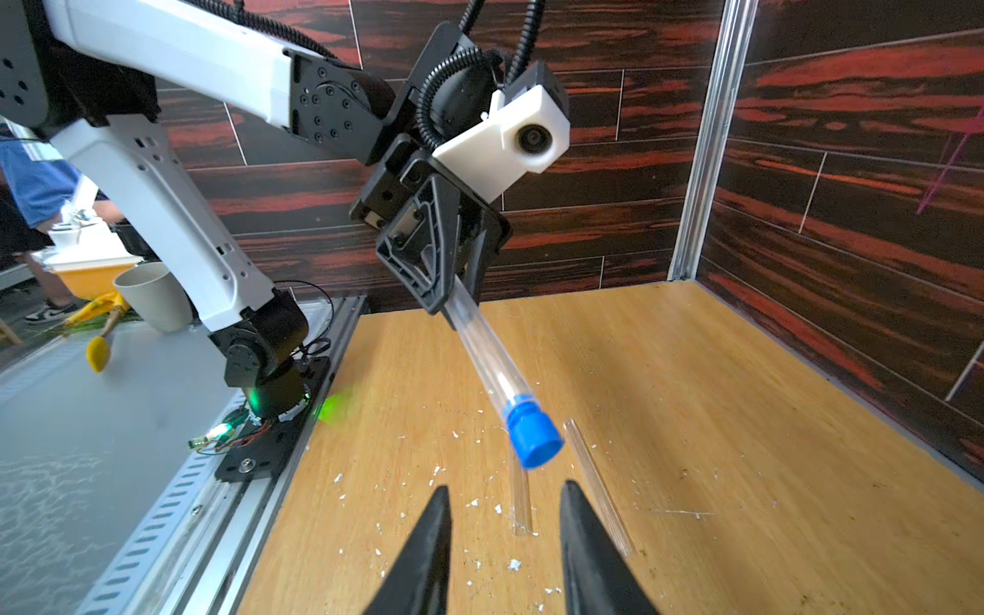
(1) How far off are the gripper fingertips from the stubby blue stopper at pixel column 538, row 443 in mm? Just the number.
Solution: 25
